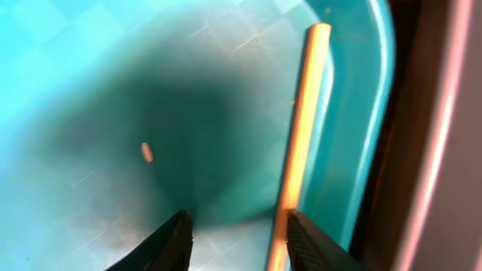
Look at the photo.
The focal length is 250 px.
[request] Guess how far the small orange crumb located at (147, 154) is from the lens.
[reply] Roughly 8.8 centimeters
